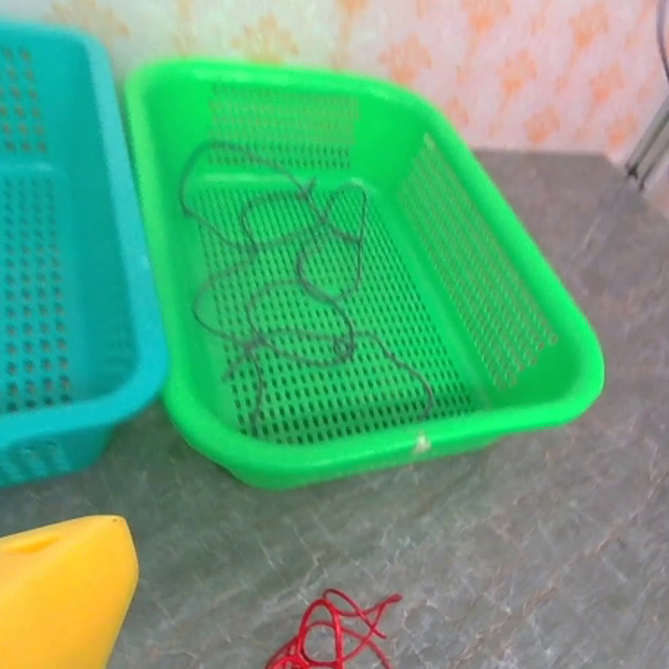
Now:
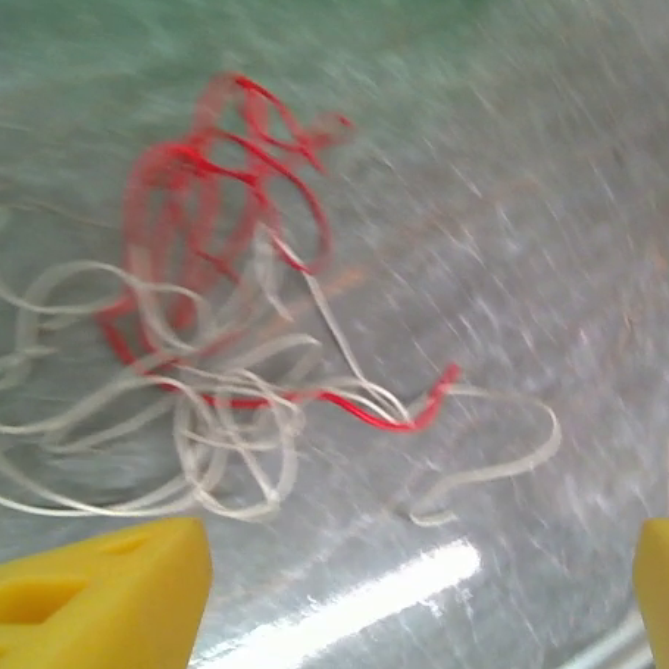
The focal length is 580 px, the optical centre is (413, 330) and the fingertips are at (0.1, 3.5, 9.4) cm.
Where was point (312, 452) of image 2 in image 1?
out of view
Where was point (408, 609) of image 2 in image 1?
out of view
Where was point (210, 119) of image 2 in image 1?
[304, 605]
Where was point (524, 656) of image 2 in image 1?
out of view
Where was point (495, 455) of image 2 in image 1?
out of view
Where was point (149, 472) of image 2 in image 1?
out of view
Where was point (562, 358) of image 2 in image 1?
out of view
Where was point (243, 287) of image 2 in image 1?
out of view
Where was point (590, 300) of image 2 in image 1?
out of view
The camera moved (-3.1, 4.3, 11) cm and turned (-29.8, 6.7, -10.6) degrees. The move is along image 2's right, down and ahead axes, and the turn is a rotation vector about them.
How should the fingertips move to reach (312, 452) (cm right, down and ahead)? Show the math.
Same point in image 1: out of view, so can't triangulate
Depth ≈ 21.9 cm
Right of the camera = (x - centre x) · depth / focal length = (312 - 413) · 21.9 / 580 = -3.8 cm
Down from the camera = (y - centre y) · depth / focal length = (452 - 330) · 21.9 / 580 = 4.6 cm
From the fingertips = (right, down, depth) - fingertips = (-3.8, 4.6, 21.9) - (0.1, 3.5, 9.4) = (-3.9, 1.1, 12.5) cm
Between the fingers? no
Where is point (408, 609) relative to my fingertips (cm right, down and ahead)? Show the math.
Same point in image 1: out of view, so can't triangulate
Depth ≈ 22.7 cm
Right of the camera = (x - centre x) · depth / focal length = (408 - 413) · 22.7 / 580 = -0.2 cm
Down from the camera = (y - centre y) · depth / focal length = (609 - 330) · 22.7 / 580 = 10.9 cm
From the fingertips = (right, down, depth) - fingertips = (-0.2, 10.9, 22.7) - (0.1, 3.5, 9.4) = (-0.3, 7.4, 13.3) cm
Between the fingers? no
